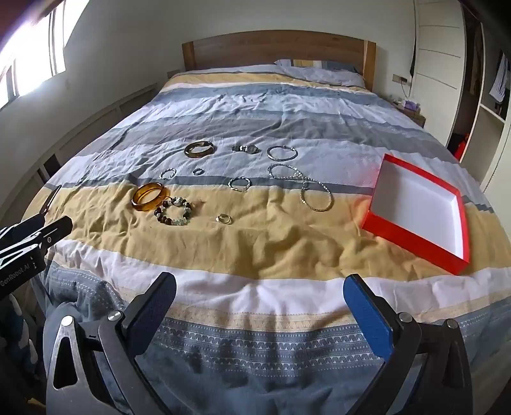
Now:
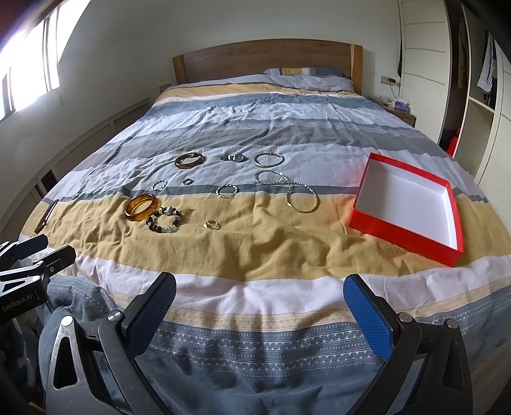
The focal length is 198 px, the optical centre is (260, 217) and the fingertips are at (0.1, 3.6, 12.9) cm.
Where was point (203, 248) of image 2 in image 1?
[215, 244]
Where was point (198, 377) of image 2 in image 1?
[208, 376]
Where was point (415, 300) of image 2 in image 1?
[420, 306]
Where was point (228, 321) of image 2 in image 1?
[241, 321]
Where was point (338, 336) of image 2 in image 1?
[351, 338]
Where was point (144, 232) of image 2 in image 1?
[153, 224]
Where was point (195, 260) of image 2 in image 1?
[207, 256]
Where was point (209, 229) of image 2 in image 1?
[222, 223]
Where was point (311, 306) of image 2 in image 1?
[325, 308]
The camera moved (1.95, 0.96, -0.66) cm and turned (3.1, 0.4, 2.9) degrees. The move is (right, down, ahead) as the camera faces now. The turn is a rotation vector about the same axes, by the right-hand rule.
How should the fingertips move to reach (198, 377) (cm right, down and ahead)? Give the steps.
In image 1: (208, 376)
Lens distortion: large, but it has little effect on this depth
With the camera's turn undone = (208, 376) rotated by (-3.1, -0.4, -2.9) degrees = (213, 397)
Disparity in y = 397 - 377 = 20 px
Pixels from centre = 397 - 217 = 180 px
Depth = (focal length * move down - pixels from centre * move ahead) / disparity = (198 * 0.96 - 180 * (-0.66)) / 20 = (190.08 - (-118.8)) / 20 = 308.88 / 20 = 15.4 cm
Right of the camera ≈ -6.8 cm
Down from the camera ≈ 17.5 cm
From the fingertips = (right, down, depth) - fingertips = (-6.8, 17.5, 15.4) - (0.1, 3.6, 12.9) = (-6.9, 13.9, 2.5) cm
Is that point where the fingertips would close? no
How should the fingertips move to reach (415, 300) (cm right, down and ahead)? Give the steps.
In image 1: (420, 306)
Lens distortion: too large to triangulate
Depth by eye ≈ 17.9 cm
Right of the camera ≈ 20.0 cm
Down from the camera ≈ 10.8 cm
From the fingertips = (right, down, depth) - fingertips = (20.0, 10.8, 17.9) - (0.1, 3.6, 12.9) = (19.9, 7.2, 5.0) cm
Is that point where the fingertips would close? no
